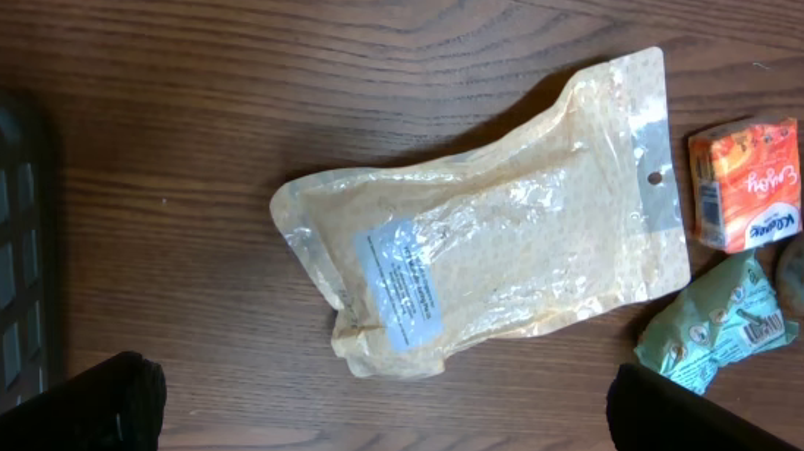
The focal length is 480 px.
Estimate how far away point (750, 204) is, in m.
0.282
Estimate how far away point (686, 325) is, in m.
0.297
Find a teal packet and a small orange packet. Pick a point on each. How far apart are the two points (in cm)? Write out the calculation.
Teal packet: at (722, 324), depth ≈ 28.9 cm
Small orange packet: at (746, 153), depth ≈ 27.7 cm
Difference across the image ≈ 10.4 cm
Depth difference = 28.9 − 27.7 = 1.2 cm
Distance = √(difference across the image² + depth difference²) = √(10.4² + 1.2²) = 10.5 cm
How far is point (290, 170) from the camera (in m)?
0.276
